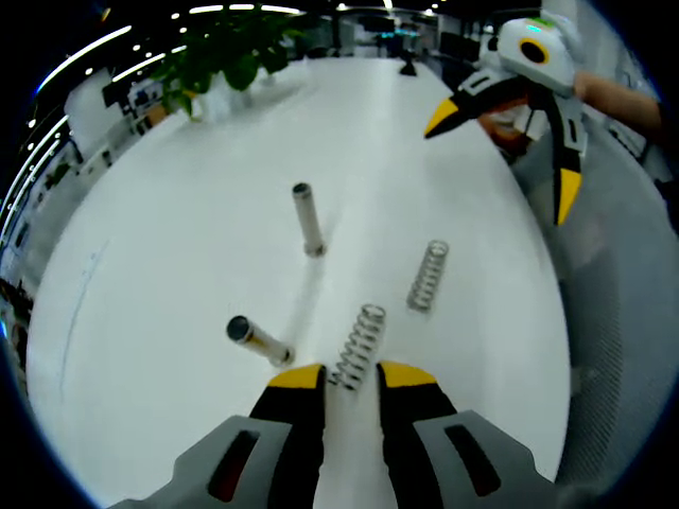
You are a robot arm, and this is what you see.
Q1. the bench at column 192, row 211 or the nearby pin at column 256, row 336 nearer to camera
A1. The nearby pin.

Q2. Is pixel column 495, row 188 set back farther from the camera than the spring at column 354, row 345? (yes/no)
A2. Yes.

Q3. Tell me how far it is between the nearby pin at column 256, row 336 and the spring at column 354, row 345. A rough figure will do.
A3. About 7 cm.

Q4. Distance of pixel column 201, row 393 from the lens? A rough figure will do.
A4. About 11 cm.

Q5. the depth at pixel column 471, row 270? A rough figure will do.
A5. About 15 cm.

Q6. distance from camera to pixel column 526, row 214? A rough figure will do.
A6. About 19 cm.

